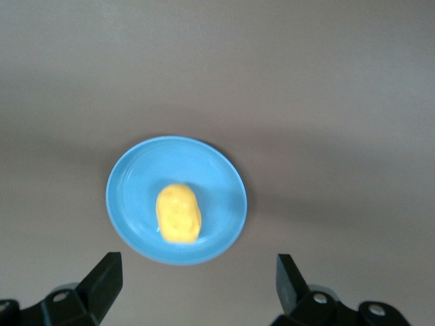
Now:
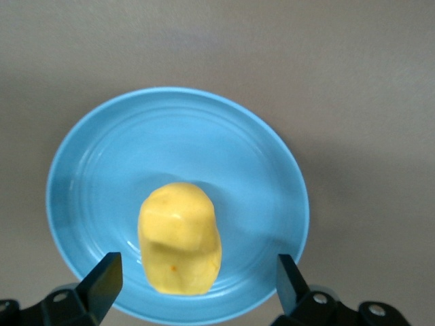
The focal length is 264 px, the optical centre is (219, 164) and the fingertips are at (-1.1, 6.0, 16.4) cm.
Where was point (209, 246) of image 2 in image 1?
[193, 215]
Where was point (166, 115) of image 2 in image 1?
[167, 148]
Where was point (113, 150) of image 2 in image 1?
[139, 167]
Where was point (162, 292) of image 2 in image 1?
[170, 241]
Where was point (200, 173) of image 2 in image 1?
[188, 177]
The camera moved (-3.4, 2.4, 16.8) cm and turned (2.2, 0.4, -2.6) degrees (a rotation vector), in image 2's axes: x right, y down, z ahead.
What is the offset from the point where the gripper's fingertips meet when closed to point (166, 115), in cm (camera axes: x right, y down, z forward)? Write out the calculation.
In image 1: (167, 148)
Lens distortion: small
Corrected for the turn = (167, 148) rotated by (-2.2, -0.4, 2.6) degrees = (166, 156)
Shift in y = 156 - 115 = 41 px
Pixels from centre = 156 - 164 = -8 px
Depth = (focal length × move down - pixels from centre × move ahead) / shift = (264 × 2.4 - (-8) × 16.8) / 41 = (633.6 - (-134.4)) / 41 = 768 / 41 = 18.7 cm
Right of the camera = (x - centre x) × depth / focal length = (166 - 219) × 18.7 / 264 = -3.8 cm
Down from the camera = (y - centre y) × depth / focal length = (115 - 164) × 18.7 / 264 = -3.5 cm
From the fingertips = (right, down, depth) - fingertips = (-3.8, -3.5, 18.7) - (-1.1, 6.0, 16.4) = (-2.7, -9.5, 2.3) cm
Would closing now pinch that exact spot? no
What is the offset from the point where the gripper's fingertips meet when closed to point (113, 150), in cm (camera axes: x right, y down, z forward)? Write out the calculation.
In image 1: (139, 167)
Lens distortion: small
Corrected for the turn = (139, 167) rotated by (-2.2, -0.4, 2.6) degrees = (137, 173)
Shift in x = 137 - 113 = 24 px
Pixels from centre = 137 - 219 = -82 px
Depth = (focal length × move right - pixels from centre × move ahead) / shift = (264 × (-3.4) - (-82) × 16.8) / 24 = (-897.6 - (-1377.6)) / 24 = 480 / 24 = 20.0 cm
Right of the camera = (x - centre x) × depth / focal length = (113 - 219) × 20.0 / 264 = -8.0 cm
Down from the camera = (y - centre y) × depth / focal length = (150 - 164) × 20.0 / 264 = -1.1 cm
From the fingertips = (right, down, depth) - fingertips = (-8.0, -1.1, 20.0) - (-1.1, 6.0, 16.4) = (-6.9, -7.1, 3.6) cm
Would closing now pinch that exact spot? no
